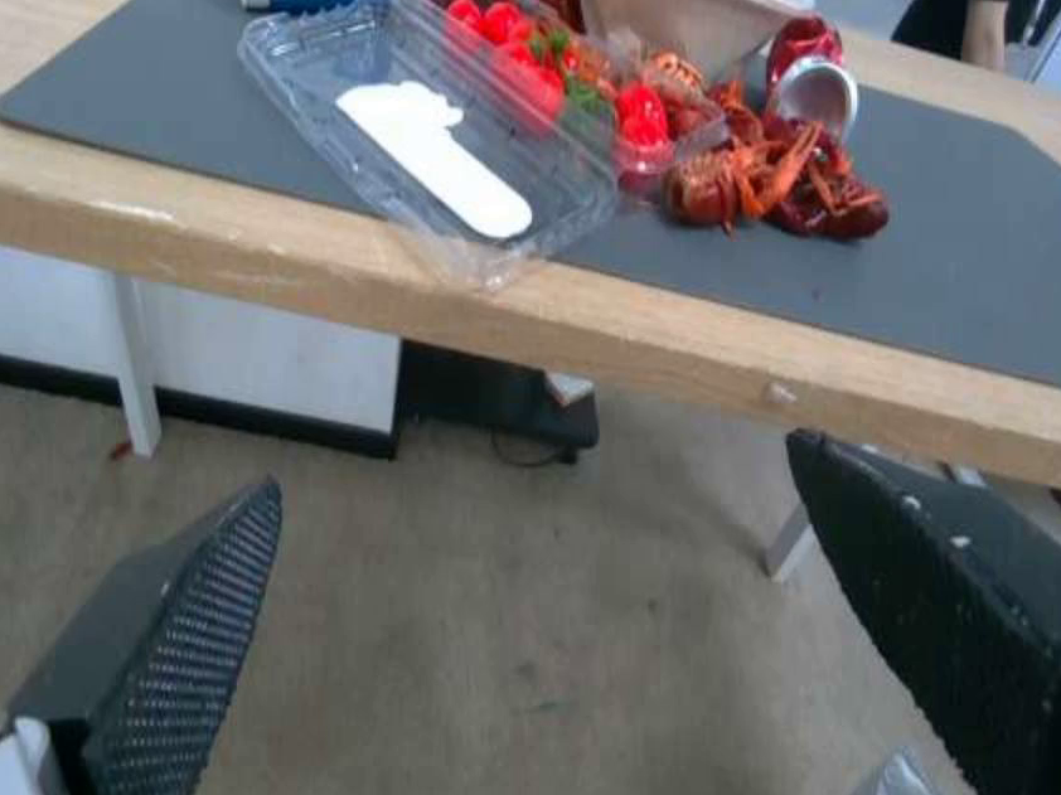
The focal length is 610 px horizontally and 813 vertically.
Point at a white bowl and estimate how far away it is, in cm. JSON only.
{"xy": [712, 11], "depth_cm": 38.7}
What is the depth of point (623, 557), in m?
1.161
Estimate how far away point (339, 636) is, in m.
0.945
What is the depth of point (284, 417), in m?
1.128
